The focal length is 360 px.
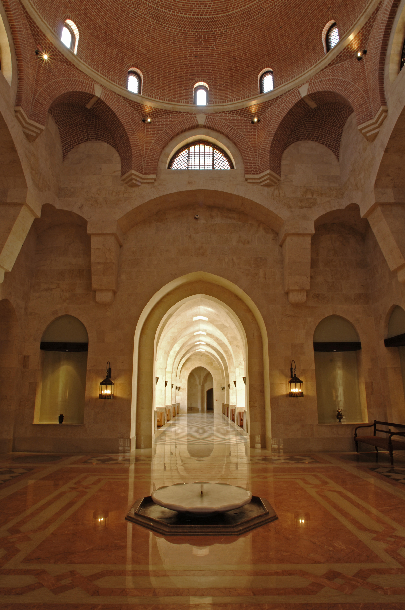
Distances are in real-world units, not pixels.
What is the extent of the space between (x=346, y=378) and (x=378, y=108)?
7.82 m

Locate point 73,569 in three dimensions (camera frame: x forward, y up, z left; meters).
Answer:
(3.85, -2.81, 1.37)

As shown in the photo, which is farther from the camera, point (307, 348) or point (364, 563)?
point (307, 348)

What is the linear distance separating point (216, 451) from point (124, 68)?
12606 mm

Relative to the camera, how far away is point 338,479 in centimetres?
742

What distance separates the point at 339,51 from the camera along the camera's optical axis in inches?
394

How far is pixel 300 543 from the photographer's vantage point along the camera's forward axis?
14.8 feet

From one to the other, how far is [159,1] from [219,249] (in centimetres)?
834

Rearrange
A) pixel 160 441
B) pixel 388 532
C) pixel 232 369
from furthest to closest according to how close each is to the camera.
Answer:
pixel 232 369, pixel 160 441, pixel 388 532

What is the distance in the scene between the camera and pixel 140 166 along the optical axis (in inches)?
454

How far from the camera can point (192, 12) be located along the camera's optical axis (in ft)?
40.1

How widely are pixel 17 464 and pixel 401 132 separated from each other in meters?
12.0

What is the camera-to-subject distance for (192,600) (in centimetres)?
336

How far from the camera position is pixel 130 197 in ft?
37.7

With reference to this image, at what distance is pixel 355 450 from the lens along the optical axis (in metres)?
10.7

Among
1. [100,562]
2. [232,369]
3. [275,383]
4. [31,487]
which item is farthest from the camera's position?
[232,369]

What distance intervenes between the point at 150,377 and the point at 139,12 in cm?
1183

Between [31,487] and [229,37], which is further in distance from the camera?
[229,37]

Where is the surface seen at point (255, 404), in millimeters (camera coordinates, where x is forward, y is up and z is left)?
(11648, -3181, -1703)

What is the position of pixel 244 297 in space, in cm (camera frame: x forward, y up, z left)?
(1210, 25, -139)

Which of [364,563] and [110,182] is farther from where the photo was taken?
[110,182]

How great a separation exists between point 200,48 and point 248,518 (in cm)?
1402

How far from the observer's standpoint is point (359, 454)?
1024 cm
